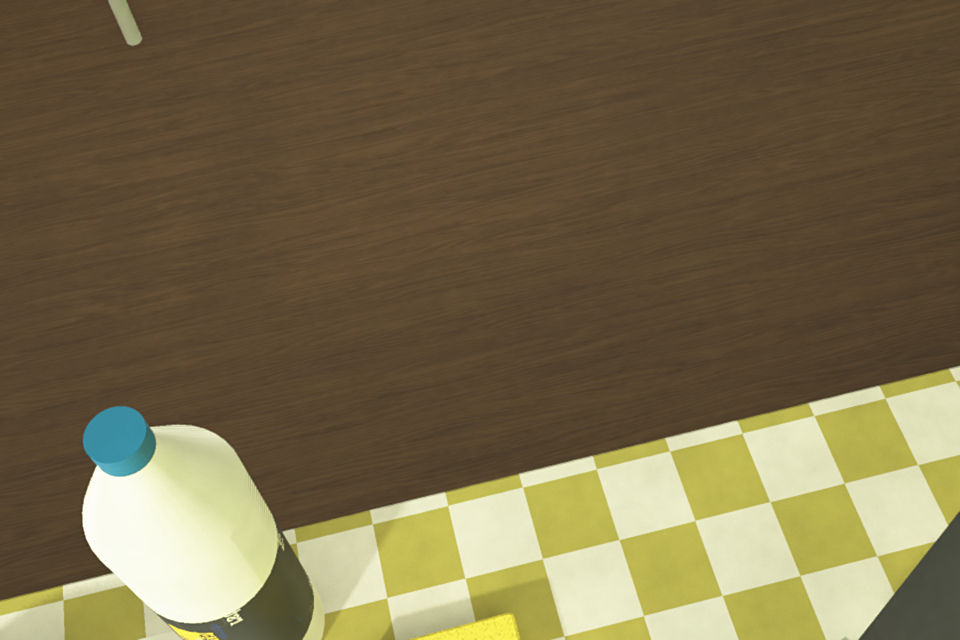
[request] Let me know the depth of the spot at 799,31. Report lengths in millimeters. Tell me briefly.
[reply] 1891 millimetres, roughly.
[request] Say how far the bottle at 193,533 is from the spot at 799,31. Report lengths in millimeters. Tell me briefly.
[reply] roughly 1617 millimetres
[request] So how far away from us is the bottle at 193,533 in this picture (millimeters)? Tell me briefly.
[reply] About 561 millimetres from the camera.
